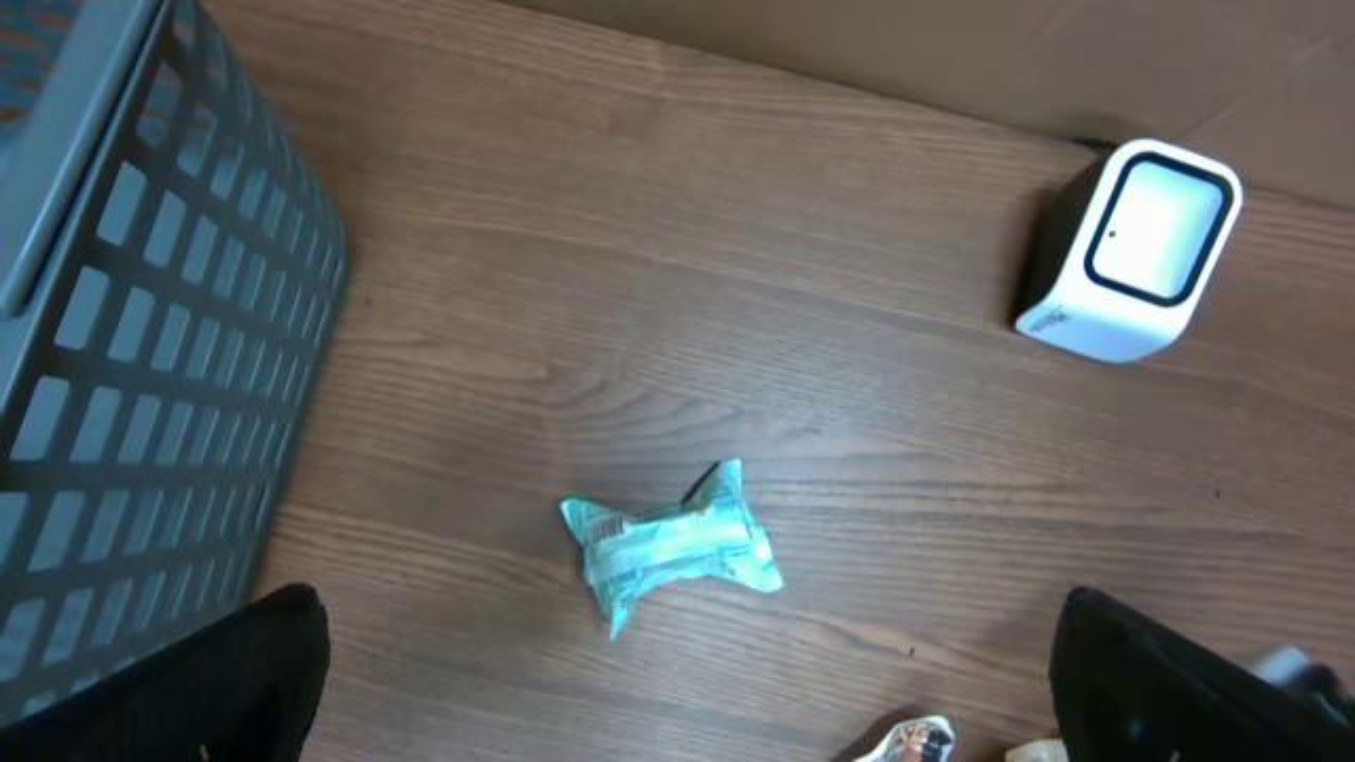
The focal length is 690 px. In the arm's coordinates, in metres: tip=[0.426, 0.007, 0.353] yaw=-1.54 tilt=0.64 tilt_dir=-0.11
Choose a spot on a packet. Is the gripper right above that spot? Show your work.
Packet: pixel (699, 538)
Going straight down, the gripper lands at: (622, 533)
Gap right in the image ≈ 0.046 m
Gap up in the image ≈ -0.002 m
Image right, in the arm's axes = (cos(yaw), sin(yaw)) = (cos(-1.54), sin(-1.54)) = (0.031, -1.000)
Image up, in the arm's axes = (-sin(yaw), cos(yaw)) = (1.000, 0.031)
Move = gap right × image right + gap up × image up = 0.046 × (0.031, -1.000) + (-0.002) × (1.000, 0.031) = (-0.001, -0.046) m
Goal = tip + move = (0.426, 0.007) + (-0.001, -0.046) = (0.425, -0.039) m
Length of the move = √((-0.001)² + (-0.046)²) = 0.046 m
Lined up (within 0.02 m)? 0.046 ≥ 0.02, so no
